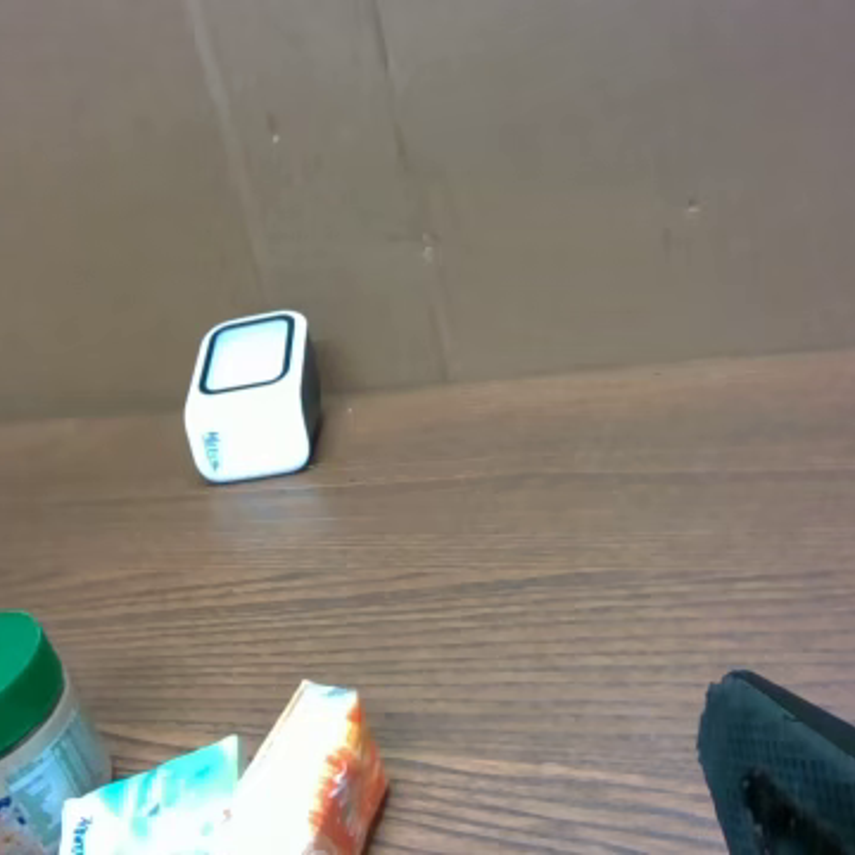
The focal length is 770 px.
If the gripper visits the teal packet at [153, 815] and then comes home, is the homeward part of the trip rightward as seen from the wrist camera?
[A] yes
[B] no
A
Suppose two grippers wait at opposite side edges of the image. Which one, left or right, has the shorter reach to the teal packet at [153, 815]?
[A] right
[B] left
B
